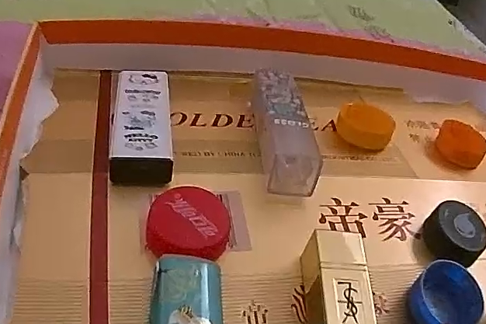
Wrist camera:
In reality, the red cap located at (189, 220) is 29 millimetres wide.
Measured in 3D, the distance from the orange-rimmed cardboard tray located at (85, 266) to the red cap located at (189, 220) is 39 millimetres.
